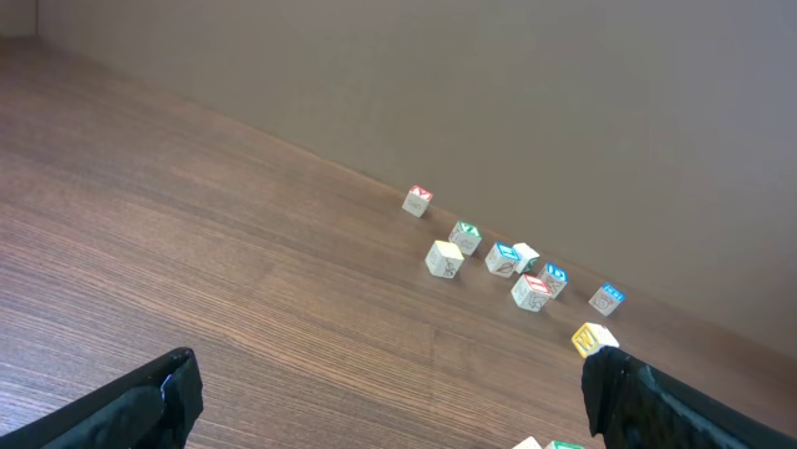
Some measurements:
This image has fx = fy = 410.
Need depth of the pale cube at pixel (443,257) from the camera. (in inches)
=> About 18.1 in.
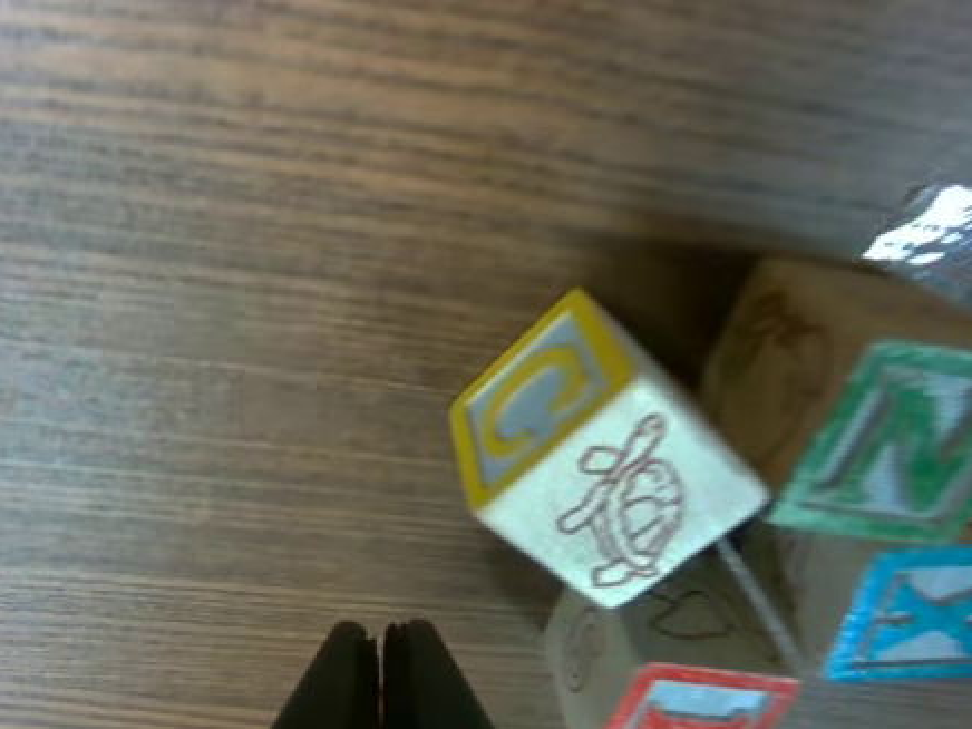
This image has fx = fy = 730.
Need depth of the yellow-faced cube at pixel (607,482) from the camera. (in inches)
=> About 3.8 in.
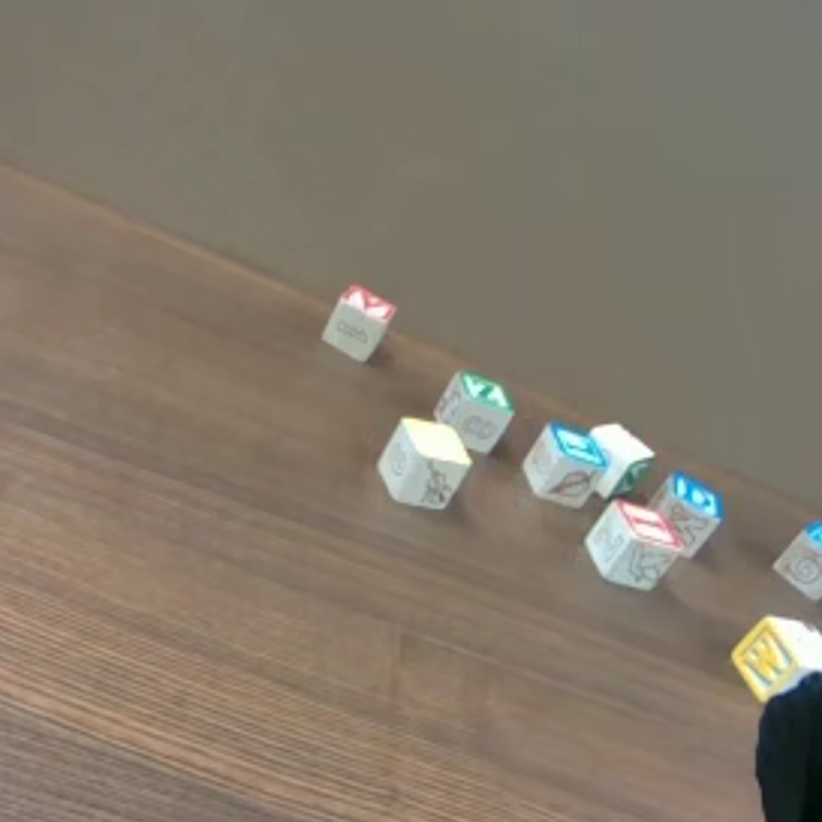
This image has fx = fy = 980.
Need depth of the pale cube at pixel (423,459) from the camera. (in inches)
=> About 18.1 in.
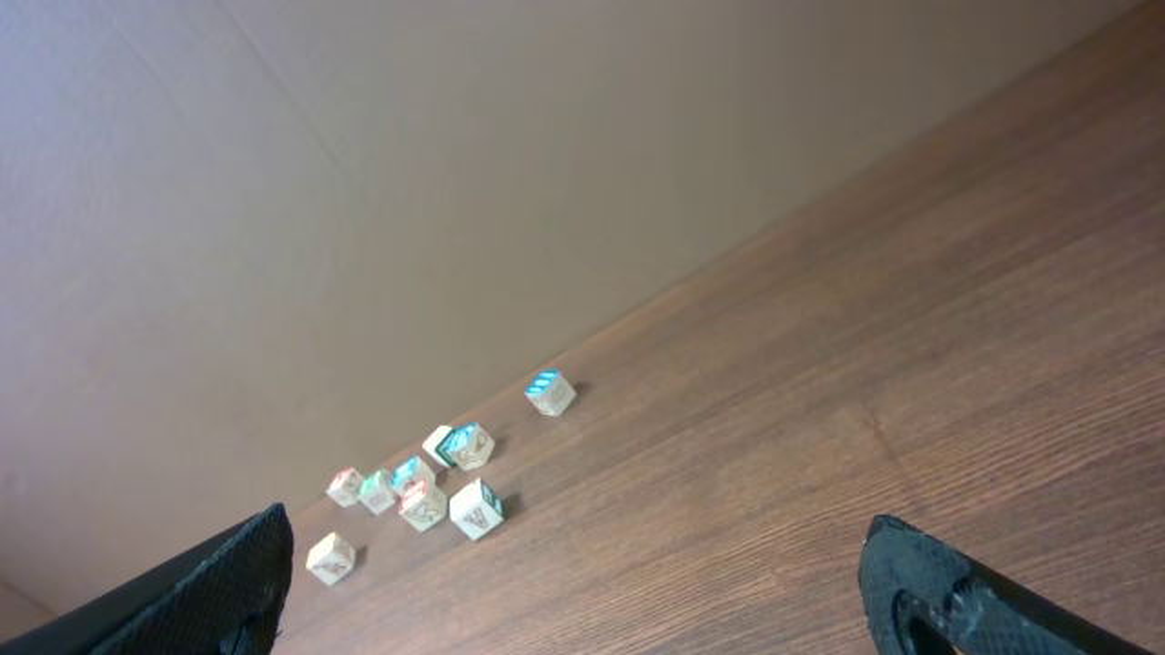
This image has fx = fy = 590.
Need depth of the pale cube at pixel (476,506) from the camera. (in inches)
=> About 17.8 in.
